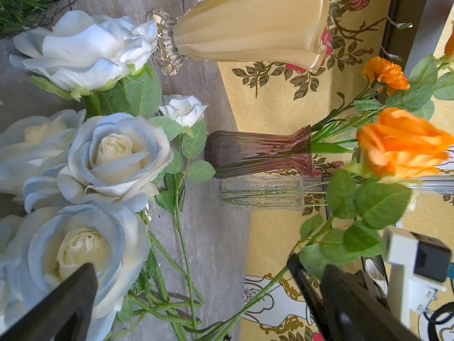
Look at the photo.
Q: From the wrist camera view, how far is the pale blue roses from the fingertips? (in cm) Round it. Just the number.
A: 11
